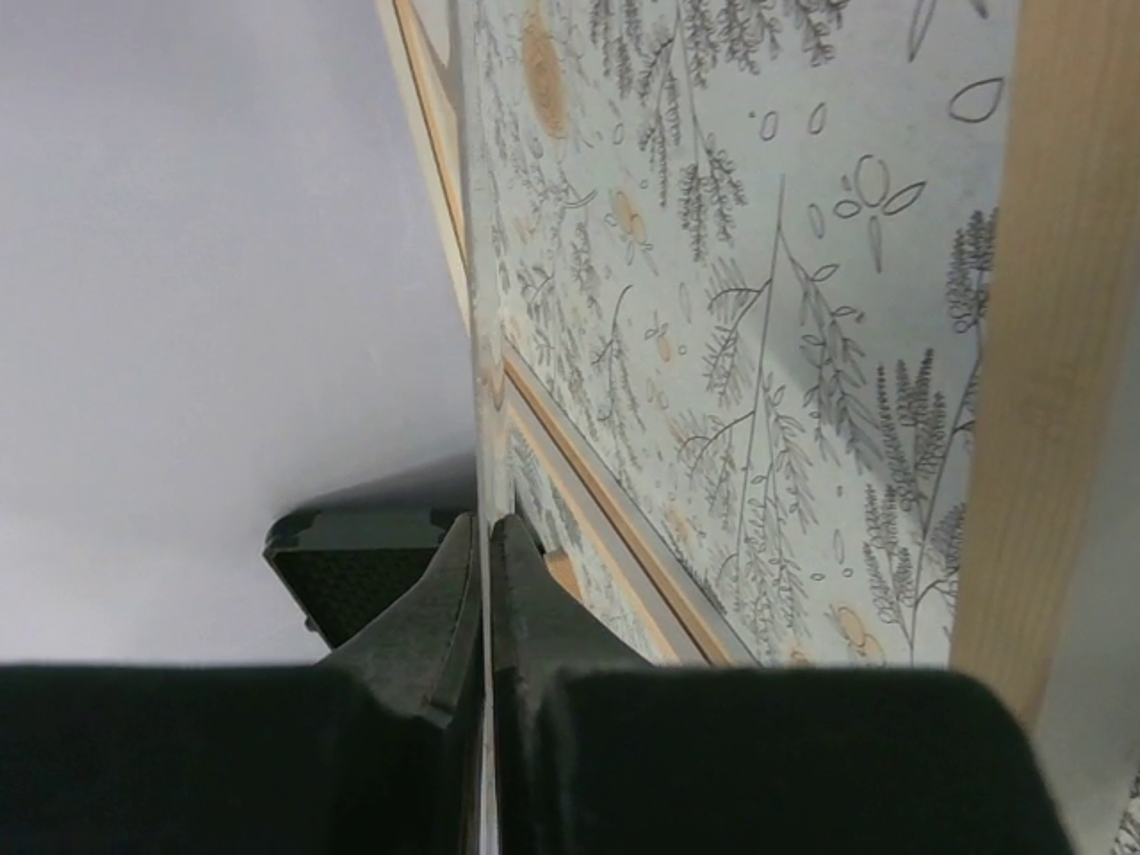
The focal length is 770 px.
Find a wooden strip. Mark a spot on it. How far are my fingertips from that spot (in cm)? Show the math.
Where the fingertips would meet: pixel (491, 531), depth ≈ 14.9 cm
Wooden strip: pixel (1099, 45), depth ≈ 7.3 cm
Forward = object depth - fingertip depth = 7.3 - 14.9 = -7.6 cm
Right of the fingertips ≈ 5.9 cm
Down from the fingertips ≈ -5.6 cm
Total distance = √(forward² + right² + down²) = √((-7.6)² + 5.9² + (-5.6)²) = 11.1 cm
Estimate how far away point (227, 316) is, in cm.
56.9
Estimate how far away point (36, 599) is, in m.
0.72
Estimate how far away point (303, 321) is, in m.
0.59
